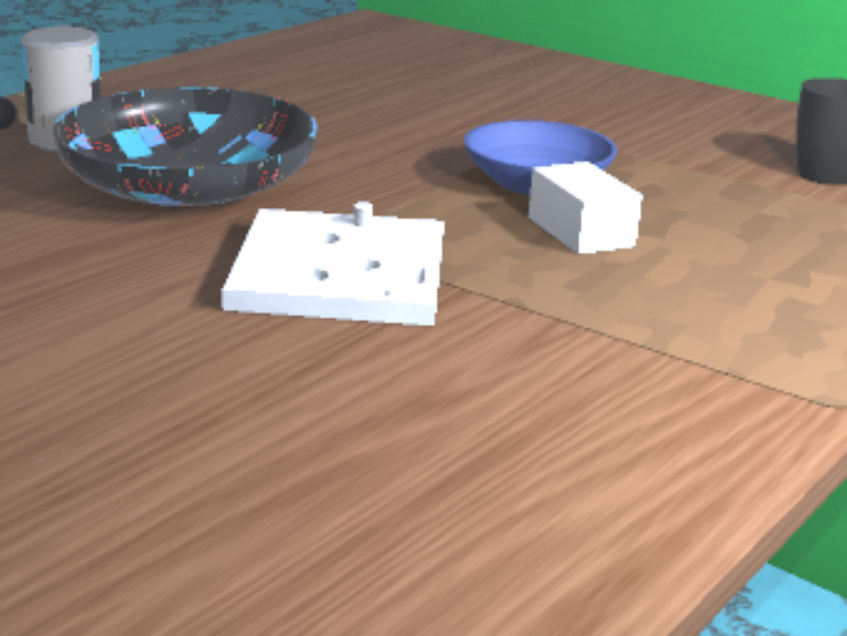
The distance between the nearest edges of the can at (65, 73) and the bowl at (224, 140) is 2.5 centimetres.
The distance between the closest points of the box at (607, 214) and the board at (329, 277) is 9.4 centimetres.
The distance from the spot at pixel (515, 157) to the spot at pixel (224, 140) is 28.4 centimetres.
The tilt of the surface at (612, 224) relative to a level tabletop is 90°.
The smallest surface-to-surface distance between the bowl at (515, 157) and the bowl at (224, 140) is 14.0 centimetres.
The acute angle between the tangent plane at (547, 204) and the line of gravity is 0°.
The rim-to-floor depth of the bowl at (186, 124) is 5.6 centimetres.
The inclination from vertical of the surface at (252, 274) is 90°.
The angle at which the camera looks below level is 26°.
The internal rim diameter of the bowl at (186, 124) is 23.1 centimetres.
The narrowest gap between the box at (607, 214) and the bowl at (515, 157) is 0.7 centimetres.
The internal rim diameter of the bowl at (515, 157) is 13.3 centimetres.
